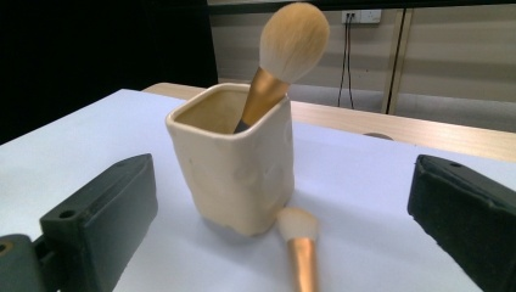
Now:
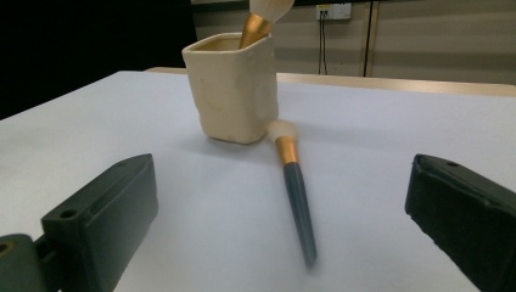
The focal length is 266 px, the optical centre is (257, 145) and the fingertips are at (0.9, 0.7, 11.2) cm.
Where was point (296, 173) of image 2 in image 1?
out of view
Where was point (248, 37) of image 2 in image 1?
[256, 100]
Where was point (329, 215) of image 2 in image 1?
out of view
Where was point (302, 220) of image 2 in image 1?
out of view
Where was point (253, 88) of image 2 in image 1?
[259, 176]
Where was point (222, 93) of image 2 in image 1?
[216, 180]
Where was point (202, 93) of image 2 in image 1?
[192, 173]
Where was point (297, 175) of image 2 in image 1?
out of view
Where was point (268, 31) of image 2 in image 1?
[283, 92]
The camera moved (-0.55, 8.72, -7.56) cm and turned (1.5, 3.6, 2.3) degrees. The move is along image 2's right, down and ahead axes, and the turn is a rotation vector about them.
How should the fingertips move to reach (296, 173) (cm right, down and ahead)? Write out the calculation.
In image 1: out of view, so can't triangulate
Depth ≈ 23.4 cm
Right of the camera = (x − centre x) × depth / focal length = (296 − 257) × 23.4 / 266 = 3.4 cm
Down from the camera = (y − centre y) × depth / focal length = (173 − 145) × 23.4 / 266 = 2.5 cm
Offset = (right, down, depth) − fingertips = (3.4, 2.5, 23.4) − (0.9, 0.7, 11.2) = (2.5, 1.8, 12.2) cm
Between the fingers? no
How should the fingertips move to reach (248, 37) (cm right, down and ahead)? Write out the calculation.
In image 1: (256, 100)
Lens distortion: small
Corrected for the turn = (256, 100) rotated by (-1.5, -3.6, -2.3) degrees = (238, 107)
Parallax in y = 107 − 37 = 70 px
Pixels from centre = 107 − 145 = -38 px
Depth = (focal length × move down − pixels from centre × move ahead) / parallax = (266 × 8.72 − (-38) × (-7.56)) / 70 = (2319.52 − 287.28) / 70 = 2032.24 / 70 = 29.0 cm
Right of the camera = (x − centre x) × depth / focal length = (248 − 257) × 29.0 / 266 = -1.0 cm
Down from the camera = (y − centre y) × depth / focal length = (37 − 145) × 29.0 / 266 = -11.8 cm
Offset = (right, down, depth) − fingertips = (-1.0, -11.8, 29.0) − (0.9, 0.7, 11.2) = (-1.9, -12.5, 17.8) cm
Between the fingers? no
